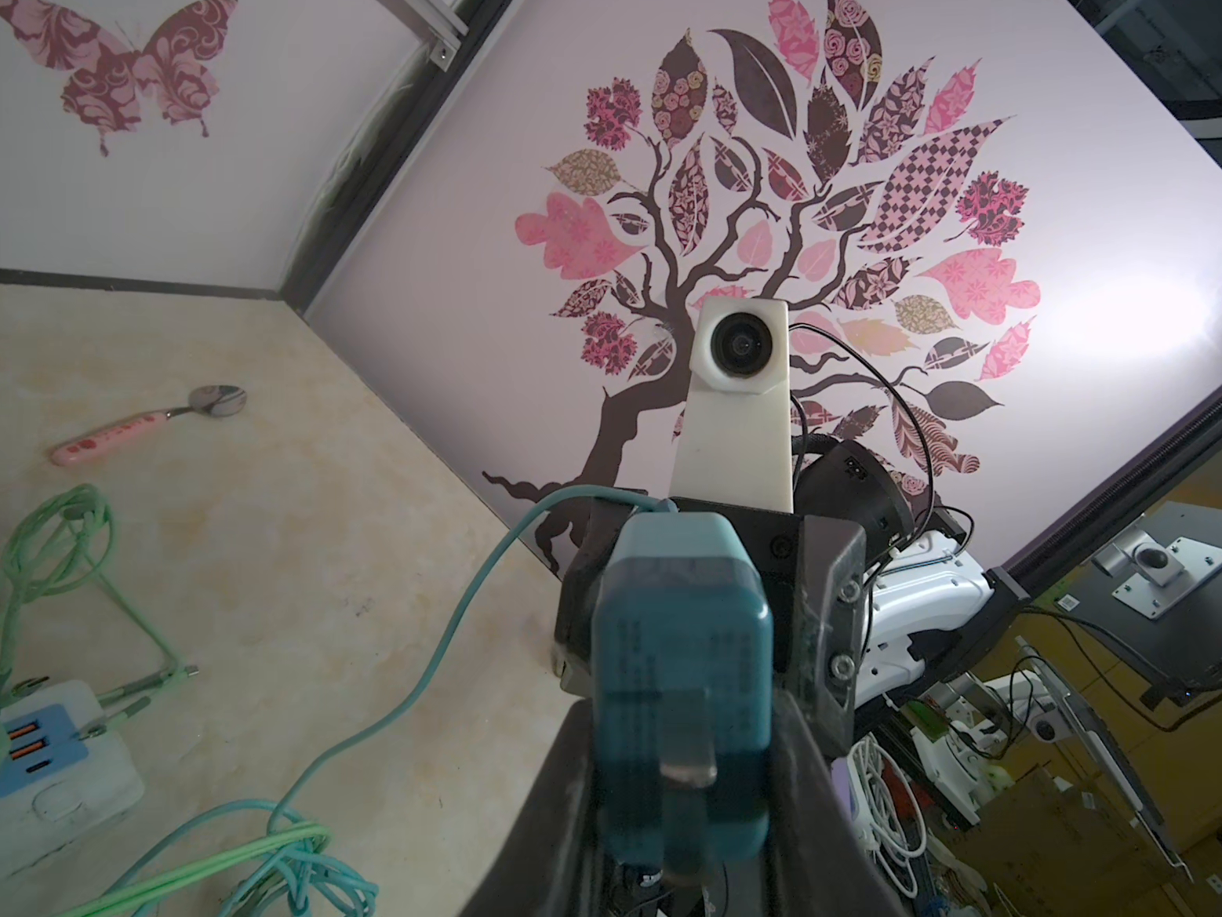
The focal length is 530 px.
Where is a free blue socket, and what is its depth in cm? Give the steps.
Pixel: (703, 797)
Edge pixels: (594, 694), (770, 691)
Apparent size = √((770 − 594)² + (694 − 691)²) = 176 px
Actual size ≈ 2.4 cm
Depth = focal length × actual size / apparent size = 530 × 2.4 / 176 = 7.2 cm
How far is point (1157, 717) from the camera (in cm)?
55.8
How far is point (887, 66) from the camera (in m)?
0.684
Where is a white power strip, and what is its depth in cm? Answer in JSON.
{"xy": [65, 784], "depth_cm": 26.8}
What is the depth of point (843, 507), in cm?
26.6
